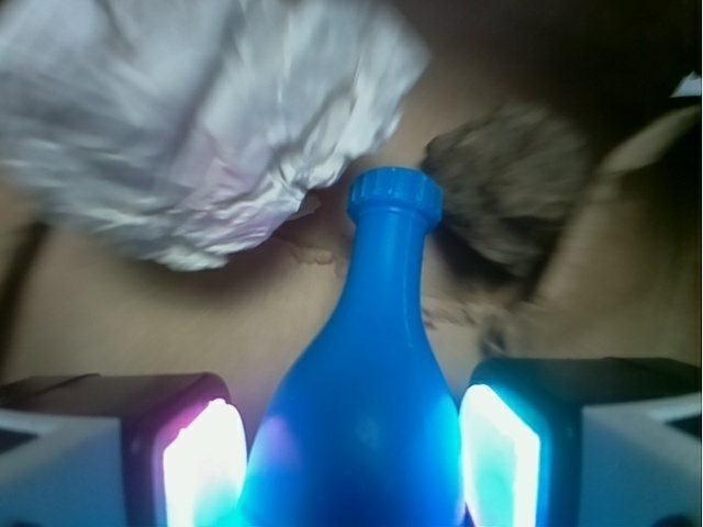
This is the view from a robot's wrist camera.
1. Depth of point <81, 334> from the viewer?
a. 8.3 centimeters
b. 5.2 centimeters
a
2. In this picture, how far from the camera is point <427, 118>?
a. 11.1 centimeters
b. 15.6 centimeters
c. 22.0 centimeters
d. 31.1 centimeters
a
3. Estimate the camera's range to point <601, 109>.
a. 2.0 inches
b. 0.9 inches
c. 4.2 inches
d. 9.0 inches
c
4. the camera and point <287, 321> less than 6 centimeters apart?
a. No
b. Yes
a
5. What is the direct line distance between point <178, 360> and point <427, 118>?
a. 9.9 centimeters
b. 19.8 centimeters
a
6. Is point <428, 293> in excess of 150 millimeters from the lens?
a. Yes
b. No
b
